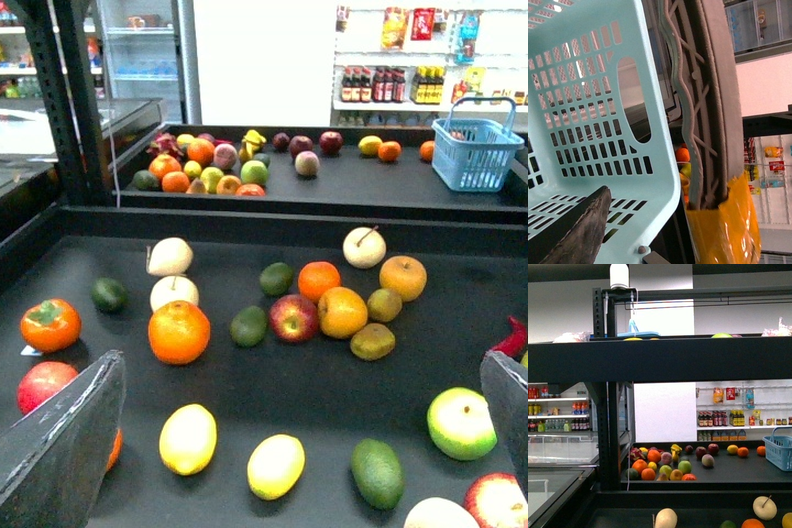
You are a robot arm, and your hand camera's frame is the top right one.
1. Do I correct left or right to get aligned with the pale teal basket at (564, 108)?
left
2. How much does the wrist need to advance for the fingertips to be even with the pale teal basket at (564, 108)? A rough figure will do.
23 cm
